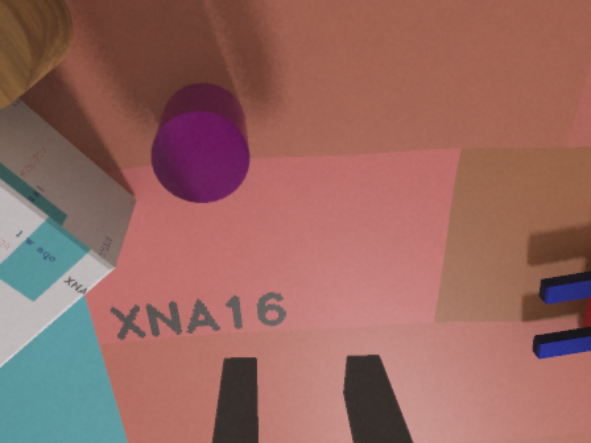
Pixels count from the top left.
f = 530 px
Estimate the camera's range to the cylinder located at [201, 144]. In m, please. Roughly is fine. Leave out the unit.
0.11
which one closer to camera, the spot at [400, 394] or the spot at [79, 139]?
spot at [79, 139]
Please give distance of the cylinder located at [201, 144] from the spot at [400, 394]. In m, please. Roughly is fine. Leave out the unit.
0.12
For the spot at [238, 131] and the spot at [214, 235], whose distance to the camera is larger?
spot at [214, 235]
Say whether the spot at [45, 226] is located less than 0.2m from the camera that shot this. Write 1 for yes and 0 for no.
1
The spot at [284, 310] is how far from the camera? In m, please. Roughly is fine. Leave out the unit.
0.16
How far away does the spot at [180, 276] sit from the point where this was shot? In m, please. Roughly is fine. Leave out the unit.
0.15
